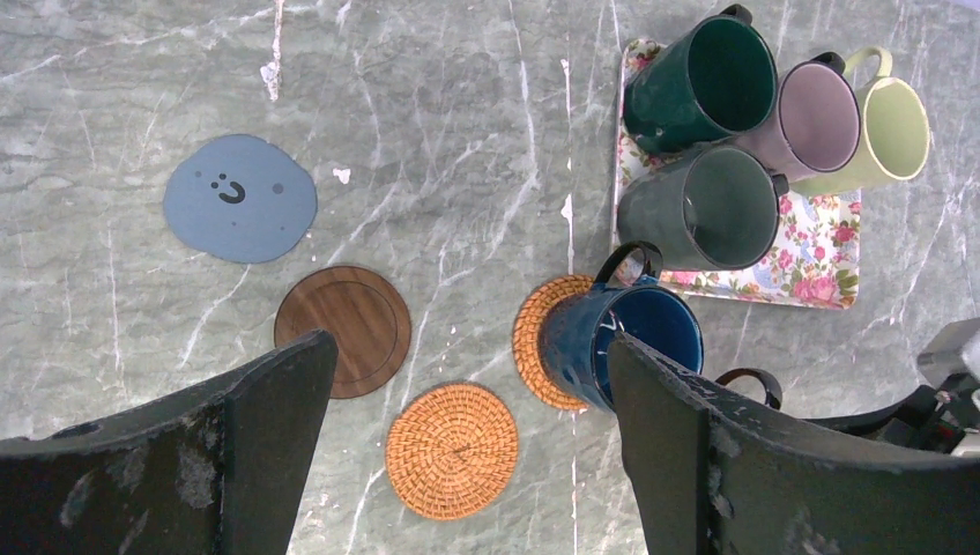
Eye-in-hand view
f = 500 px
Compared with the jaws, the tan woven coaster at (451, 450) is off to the left.
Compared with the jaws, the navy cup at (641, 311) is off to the right.
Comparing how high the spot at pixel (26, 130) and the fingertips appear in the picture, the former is higher.
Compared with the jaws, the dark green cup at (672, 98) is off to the right.
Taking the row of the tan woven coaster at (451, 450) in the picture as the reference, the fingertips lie above it.
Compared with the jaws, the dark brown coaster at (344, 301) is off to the left.
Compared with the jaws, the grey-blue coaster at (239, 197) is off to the left.
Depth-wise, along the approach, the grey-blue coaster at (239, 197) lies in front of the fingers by 6.5 in.
